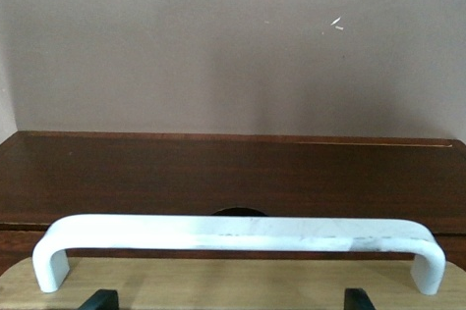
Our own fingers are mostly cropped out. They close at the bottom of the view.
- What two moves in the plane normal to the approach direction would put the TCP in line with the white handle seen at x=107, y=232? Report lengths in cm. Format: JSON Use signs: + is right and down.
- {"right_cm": -4.6, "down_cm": -3.8}
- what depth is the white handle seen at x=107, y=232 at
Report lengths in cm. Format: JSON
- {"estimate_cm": 14.4}
